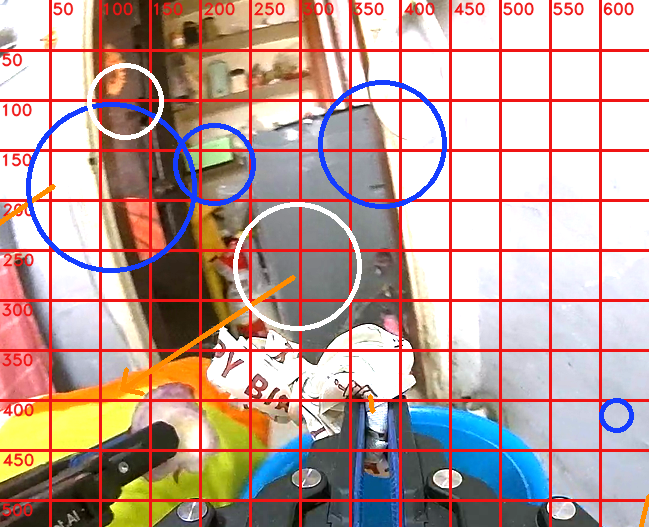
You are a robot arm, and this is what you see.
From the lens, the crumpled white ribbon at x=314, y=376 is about 12 centimeters away.
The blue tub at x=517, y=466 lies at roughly 25 centimeters from the camera.
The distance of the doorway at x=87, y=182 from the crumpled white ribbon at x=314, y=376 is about 82 centimeters.
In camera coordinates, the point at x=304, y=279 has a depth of 117 centimeters.
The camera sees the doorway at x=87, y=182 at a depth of 70 centimeters.
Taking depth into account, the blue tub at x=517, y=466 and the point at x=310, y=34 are 214 centimeters apart.
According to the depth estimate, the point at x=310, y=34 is 179 centimeters from the camera.
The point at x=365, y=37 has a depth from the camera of 75 centimeters.
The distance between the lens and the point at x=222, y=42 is 179 centimeters.
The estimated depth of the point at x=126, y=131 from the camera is 140 centimeters.
